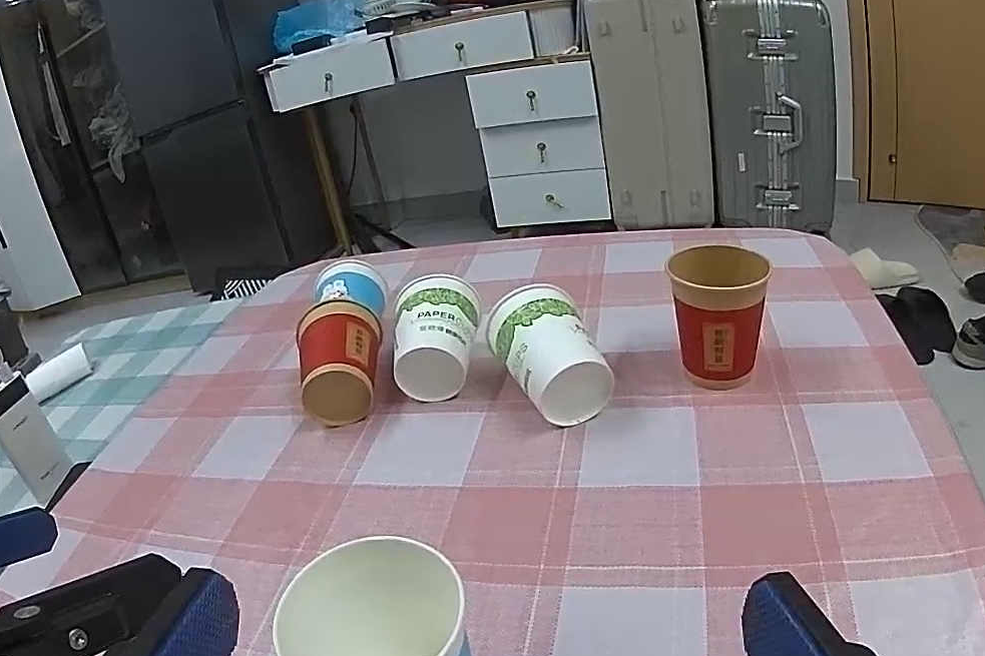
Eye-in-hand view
Question: Relative to the blue cup near 370,632, is the red cup near 337,338 farther from or closer to the camera? Return JSON.
Answer: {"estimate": "farther"}

Question: Would the gripper, opening to 9 centimetres, be too small for the red cup near 337,338? Return JSON.
Answer: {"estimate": false}

Question: When the red cup near 337,338 is moved to the blue cup near 370,632, is the motion up or down in the image? Return JSON.
Answer: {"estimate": "down"}

